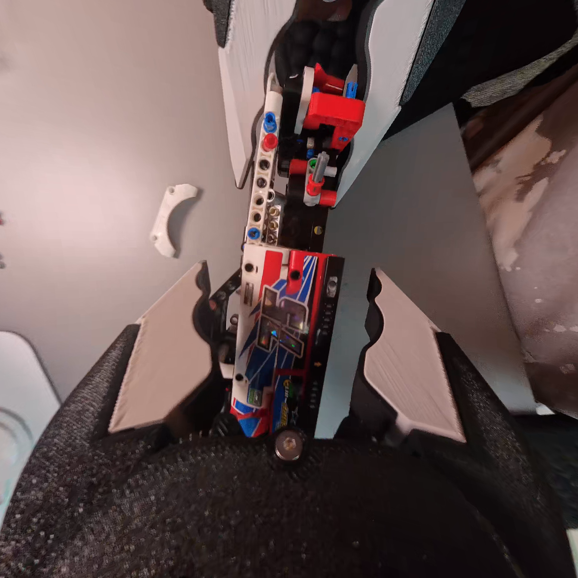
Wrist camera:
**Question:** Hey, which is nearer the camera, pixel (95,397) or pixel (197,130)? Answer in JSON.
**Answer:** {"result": "pixel (95,397)"}

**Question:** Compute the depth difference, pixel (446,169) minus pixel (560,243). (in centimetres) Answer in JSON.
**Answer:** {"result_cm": 4.0}

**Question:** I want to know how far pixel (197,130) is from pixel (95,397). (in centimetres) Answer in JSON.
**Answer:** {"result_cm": 24.2}

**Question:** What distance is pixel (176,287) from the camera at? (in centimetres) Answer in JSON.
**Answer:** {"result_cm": 10.9}

